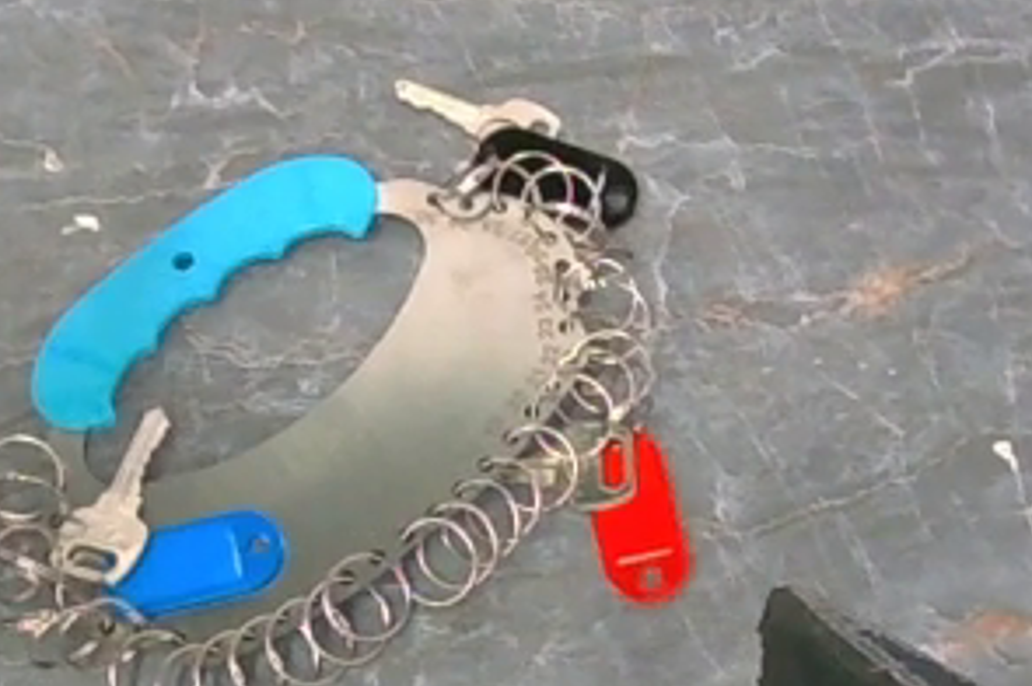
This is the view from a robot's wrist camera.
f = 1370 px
Query: Can you tell whether the blue-tagged key at <222, 558> is broader than 4 cm? Reply YES or NO.
Result: NO
Query: Along its longest axis, how long is the blue-tagged key at <222, 558>? In cm, please.
Result: around 4.6 cm
Query: Give the depth of the blue-tagged key at <222, 558> relative to the camera. In cm, please.
Result: around 35.7 cm
